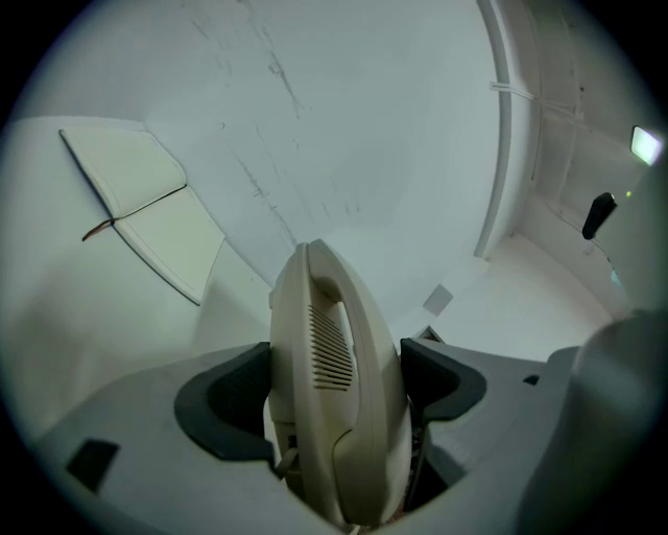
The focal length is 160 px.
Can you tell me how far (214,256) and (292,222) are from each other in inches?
8.11

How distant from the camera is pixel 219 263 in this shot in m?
0.276

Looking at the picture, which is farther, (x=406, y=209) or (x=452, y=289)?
(x=452, y=289)

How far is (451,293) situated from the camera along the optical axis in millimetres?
1020

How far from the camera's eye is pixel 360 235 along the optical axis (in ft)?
1.679

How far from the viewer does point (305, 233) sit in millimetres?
427

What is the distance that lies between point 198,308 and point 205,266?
0.077 m

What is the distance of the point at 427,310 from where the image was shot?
1.166 meters

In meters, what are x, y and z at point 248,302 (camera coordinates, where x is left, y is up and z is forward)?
(0.195, -0.081, 0.323)

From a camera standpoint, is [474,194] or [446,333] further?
[446,333]

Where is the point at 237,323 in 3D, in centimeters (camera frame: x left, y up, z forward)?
(17.8, -10.3, 25.0)

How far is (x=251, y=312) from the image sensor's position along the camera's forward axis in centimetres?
31.0

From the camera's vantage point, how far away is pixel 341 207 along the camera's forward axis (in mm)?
426

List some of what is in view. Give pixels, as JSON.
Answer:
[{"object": "handset", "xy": [319, 298]}]

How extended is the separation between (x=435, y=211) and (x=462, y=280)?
2.638ft

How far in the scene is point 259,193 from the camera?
32.1cm

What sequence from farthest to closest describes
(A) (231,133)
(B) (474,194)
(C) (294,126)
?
(B) (474,194), (C) (294,126), (A) (231,133)

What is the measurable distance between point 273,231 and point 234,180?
0.154 metres
